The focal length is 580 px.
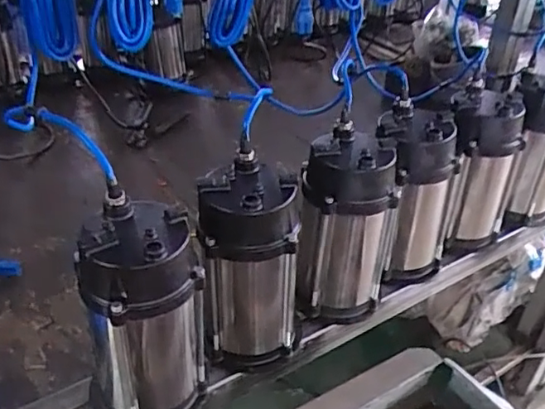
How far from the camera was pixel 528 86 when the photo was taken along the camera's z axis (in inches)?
36.39

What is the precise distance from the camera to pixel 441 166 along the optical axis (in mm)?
799

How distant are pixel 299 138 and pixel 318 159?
17.20 inches

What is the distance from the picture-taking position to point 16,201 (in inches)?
42.08

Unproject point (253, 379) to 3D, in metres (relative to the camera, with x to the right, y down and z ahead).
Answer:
(-0.025, 0.233, 0.766)

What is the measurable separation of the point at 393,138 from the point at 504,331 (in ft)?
3.477

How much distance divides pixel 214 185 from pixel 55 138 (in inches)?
26.14

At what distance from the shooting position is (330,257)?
0.776m

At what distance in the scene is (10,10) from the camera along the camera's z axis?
44.80 inches

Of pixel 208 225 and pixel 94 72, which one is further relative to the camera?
pixel 94 72

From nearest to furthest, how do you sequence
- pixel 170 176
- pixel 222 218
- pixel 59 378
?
pixel 222 218 → pixel 59 378 → pixel 170 176

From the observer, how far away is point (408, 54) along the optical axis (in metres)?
1.540

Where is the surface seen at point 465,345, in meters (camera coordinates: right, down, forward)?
(0.561, 0.411, 1.681)

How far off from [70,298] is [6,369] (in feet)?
0.465

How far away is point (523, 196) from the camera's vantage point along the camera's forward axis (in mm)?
1019

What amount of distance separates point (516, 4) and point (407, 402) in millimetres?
967

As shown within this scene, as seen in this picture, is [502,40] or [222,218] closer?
[222,218]

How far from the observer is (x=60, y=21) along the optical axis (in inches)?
27.24

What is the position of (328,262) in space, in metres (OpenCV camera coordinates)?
(0.076, 0.078, 0.786)

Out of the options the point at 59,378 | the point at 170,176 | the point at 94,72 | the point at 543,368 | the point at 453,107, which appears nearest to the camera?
the point at 59,378

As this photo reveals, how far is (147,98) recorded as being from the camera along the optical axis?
52.36 inches

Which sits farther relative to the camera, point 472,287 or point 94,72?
point 472,287

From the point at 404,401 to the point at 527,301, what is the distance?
36.93 inches
